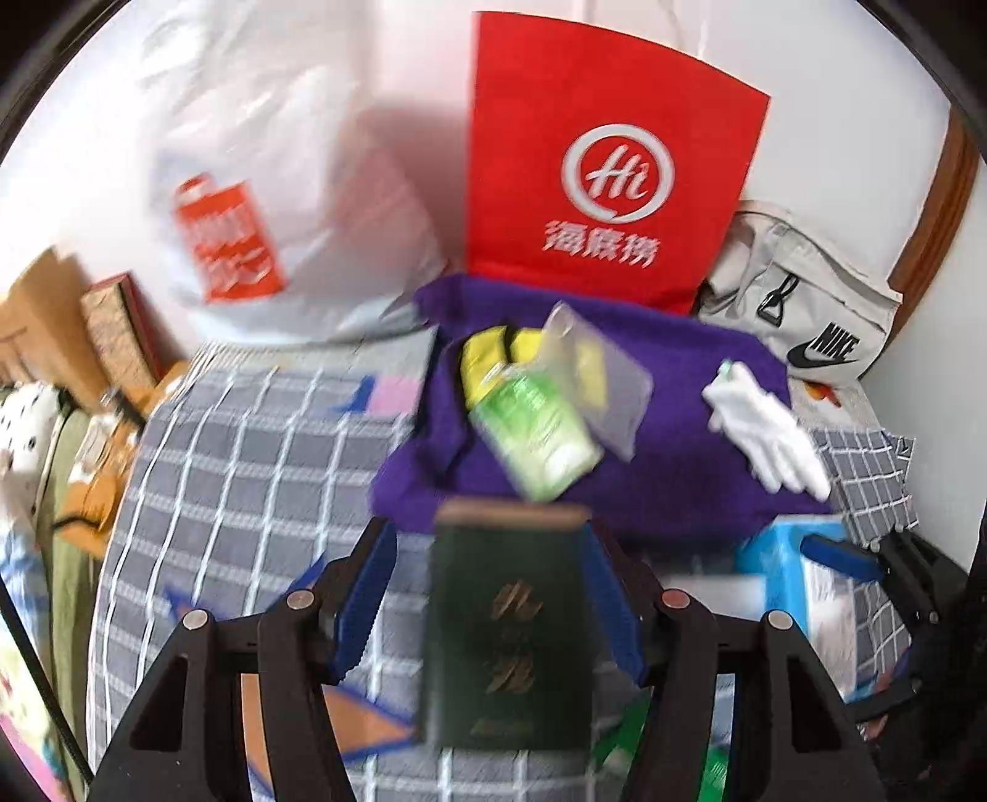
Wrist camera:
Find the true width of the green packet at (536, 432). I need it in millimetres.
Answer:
58 mm.
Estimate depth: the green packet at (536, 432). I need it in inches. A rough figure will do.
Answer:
9 in.
